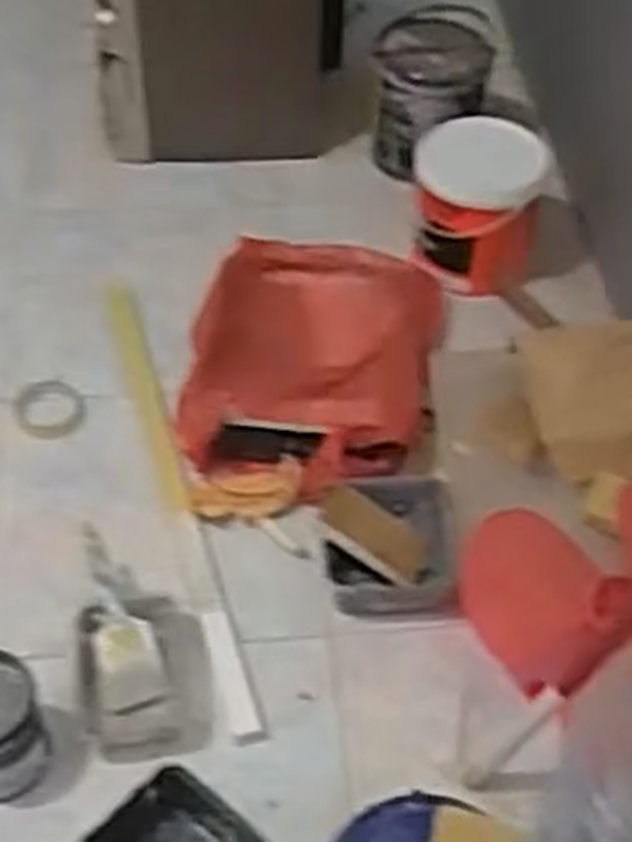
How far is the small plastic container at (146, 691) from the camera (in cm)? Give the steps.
Endpoints: (108, 606), (109, 761)
Physical size ≈ 17.2 cm
Size in the image = √((109 − 108)² + (761 − 606)²) = 155 px
Focal length ≈ 1230 px
Depth = focal length × physical size ÷ size in the image = 1230 × 17.2 ÷ 155 = 136.5 cm
